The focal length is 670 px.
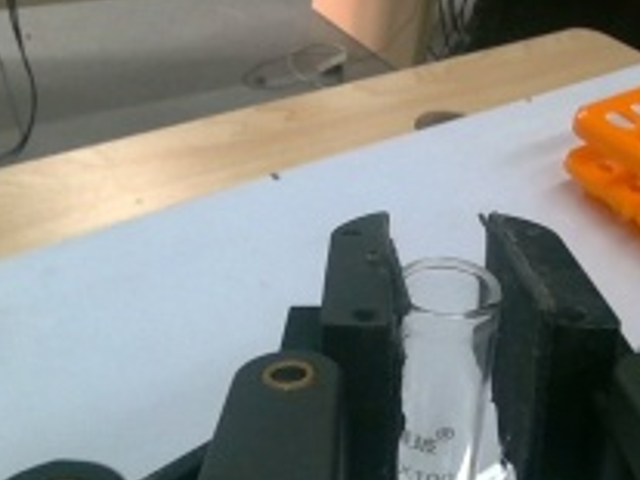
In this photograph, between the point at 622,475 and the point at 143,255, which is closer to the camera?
the point at 622,475

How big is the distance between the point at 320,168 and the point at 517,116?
0.491 ft

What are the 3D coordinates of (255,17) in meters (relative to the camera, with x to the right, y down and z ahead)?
(-0.205, -0.719, 2.220)

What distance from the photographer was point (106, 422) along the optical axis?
243mm

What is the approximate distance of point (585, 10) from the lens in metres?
1.323

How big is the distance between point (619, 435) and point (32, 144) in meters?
1.680

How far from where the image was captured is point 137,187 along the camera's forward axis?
38.5 cm

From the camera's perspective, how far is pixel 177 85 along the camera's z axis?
1.841 meters

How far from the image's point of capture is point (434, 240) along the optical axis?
0.333 m

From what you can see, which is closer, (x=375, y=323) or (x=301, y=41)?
(x=375, y=323)

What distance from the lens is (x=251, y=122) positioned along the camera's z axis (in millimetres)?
447

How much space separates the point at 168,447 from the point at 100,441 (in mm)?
24

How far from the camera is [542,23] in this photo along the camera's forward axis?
1.395 m

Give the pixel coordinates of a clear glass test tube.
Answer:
(443,404)

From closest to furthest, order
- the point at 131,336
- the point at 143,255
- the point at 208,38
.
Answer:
the point at 131,336 < the point at 143,255 < the point at 208,38

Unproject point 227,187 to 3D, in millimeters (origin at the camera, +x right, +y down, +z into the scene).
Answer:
(-52, -30, 391)

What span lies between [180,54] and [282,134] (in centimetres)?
166.7

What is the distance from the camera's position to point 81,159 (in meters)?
0.403
